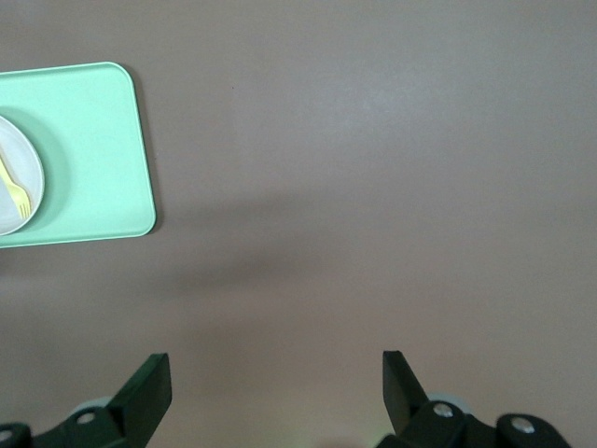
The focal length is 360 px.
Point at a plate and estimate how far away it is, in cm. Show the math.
Pixel: (21, 161)
Opposite edges: (9, 175), (43, 175)
Size in pixels = 43 - 9 = 34 px
Physical size ≈ 5.6 cm
Distance from the camera = focal length × physical size / size in pixels = 360 × 5.6 / 34 = 59.3 cm
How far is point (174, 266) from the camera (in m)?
0.599
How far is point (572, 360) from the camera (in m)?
0.611
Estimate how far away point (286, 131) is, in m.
0.548
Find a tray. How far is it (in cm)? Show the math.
Pixel: (76, 111)
Opposite edges: (63, 67), (78, 241)
Size in pixels = √((78 - 63)² + (241 - 67)²) = 175 px
Physical size ≈ 26.9 cm
Distance from the camera = focal length × physical size / size in pixels = 360 × 26.9 / 175 = 55.3 cm
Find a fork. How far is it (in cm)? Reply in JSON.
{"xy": [20, 196], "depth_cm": 57.5}
